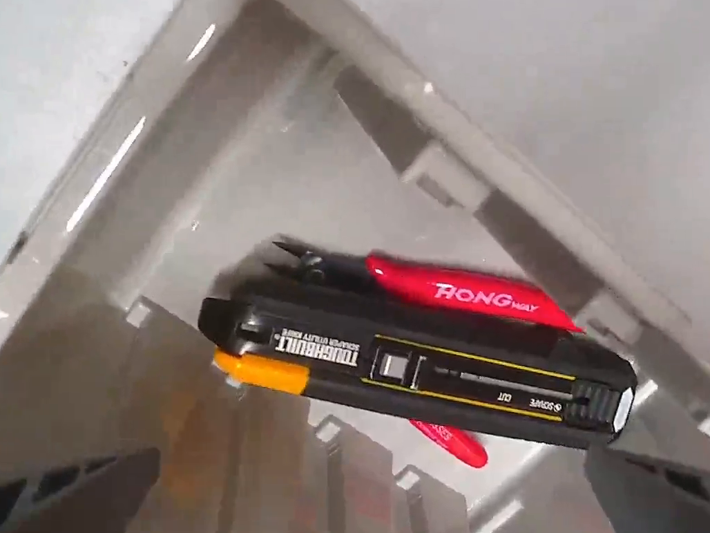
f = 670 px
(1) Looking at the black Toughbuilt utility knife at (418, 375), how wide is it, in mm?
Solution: Looks like 39 millimeters.
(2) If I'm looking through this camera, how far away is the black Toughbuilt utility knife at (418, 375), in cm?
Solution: The camera is 23.0 centimeters from the black Toughbuilt utility knife at (418, 375).
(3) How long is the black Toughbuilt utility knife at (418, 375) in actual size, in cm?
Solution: 16.2 centimeters.
